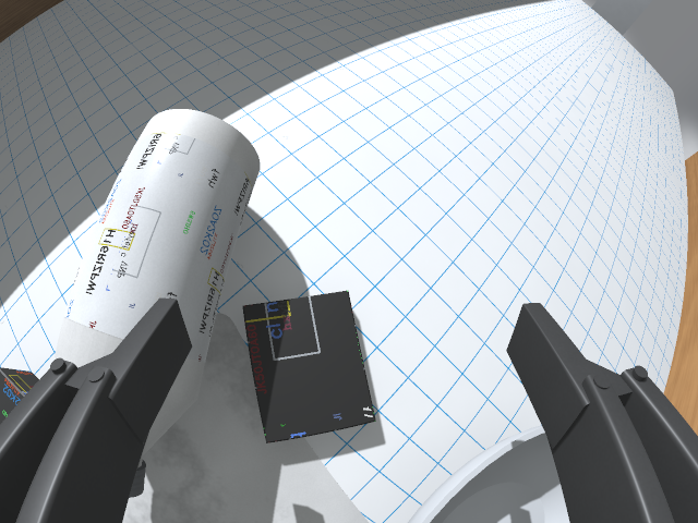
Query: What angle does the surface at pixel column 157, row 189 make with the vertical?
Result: 82 deg
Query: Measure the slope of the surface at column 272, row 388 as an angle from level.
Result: 0 deg
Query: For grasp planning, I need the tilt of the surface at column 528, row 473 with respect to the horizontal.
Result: 31 deg
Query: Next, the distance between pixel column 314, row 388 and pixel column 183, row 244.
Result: 89 mm
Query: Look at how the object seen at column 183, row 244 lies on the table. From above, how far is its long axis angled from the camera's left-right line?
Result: 81 deg
